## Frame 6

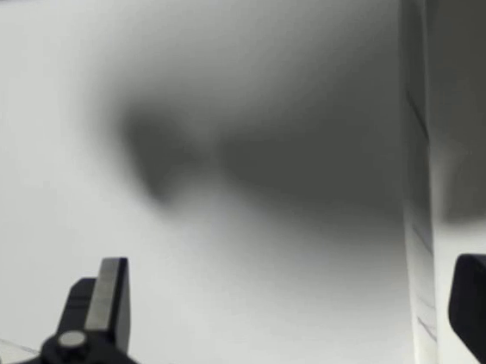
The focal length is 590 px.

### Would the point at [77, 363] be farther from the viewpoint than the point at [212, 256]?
No.

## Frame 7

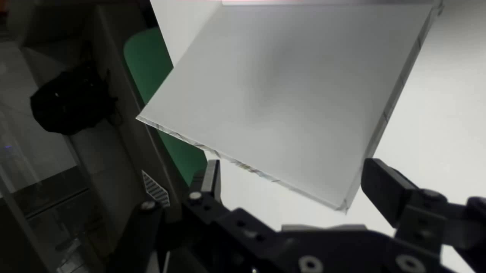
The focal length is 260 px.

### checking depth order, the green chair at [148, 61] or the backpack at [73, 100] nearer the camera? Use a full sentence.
When the green chair at [148, 61] and the backpack at [73, 100] are compared by distance to the camera, the closer is the green chair.

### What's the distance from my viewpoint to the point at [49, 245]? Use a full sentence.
The z-distance from the camera to the point at [49, 245] is 88.1 inches.

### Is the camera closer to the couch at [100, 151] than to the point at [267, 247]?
No.

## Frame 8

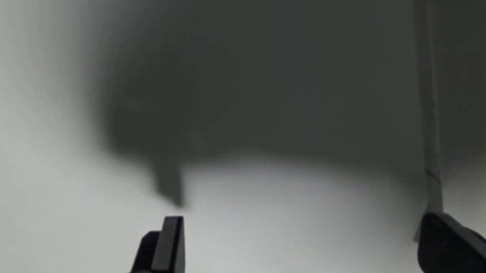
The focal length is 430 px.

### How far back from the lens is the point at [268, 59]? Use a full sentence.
The point at [268, 59] appears at a camera distance of 5.7 inches.

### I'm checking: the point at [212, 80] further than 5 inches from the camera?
Yes.

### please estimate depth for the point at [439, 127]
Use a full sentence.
The estimated depth of the point at [439, 127] from the camera is 6.4 inches.

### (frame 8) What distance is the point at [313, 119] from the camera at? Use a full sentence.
The camera is separated from the point at [313, 119] by 6.0 inches.

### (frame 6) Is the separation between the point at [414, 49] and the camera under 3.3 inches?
No.

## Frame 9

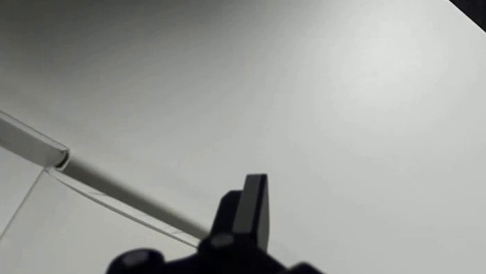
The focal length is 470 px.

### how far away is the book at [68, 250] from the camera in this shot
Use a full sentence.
From the viewpoint of this photo, the book at [68, 250] is 15.3 inches away.

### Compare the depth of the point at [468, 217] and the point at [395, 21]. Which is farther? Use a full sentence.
Of the point at [468, 217] and the point at [395, 21], the more distant from the viewpoint is the point at [468, 217].

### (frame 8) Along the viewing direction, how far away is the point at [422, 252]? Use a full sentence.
Along the camera's viewing axis, the point at [422, 252] is 6.2 inches out.

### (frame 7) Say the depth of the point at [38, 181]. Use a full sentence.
The distance from the camera to the point at [38, 181] is 86.0 inches.

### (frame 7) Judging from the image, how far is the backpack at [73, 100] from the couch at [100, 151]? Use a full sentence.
From the backpack at [73, 100] to the couch at [100, 151] it is 16.0 inches.

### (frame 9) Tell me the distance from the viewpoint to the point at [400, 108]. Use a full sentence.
The distance from the camera to the point at [400, 108] is 15.1 inches.

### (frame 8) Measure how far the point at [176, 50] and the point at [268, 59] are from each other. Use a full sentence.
The estimated distance from the point at [268, 59] to the point at [176, 50] is 1.2 inches.

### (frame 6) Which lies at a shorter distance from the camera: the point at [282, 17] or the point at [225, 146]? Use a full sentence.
Out of the point at [282, 17] and the point at [225, 146], closest to the camera is the point at [282, 17].

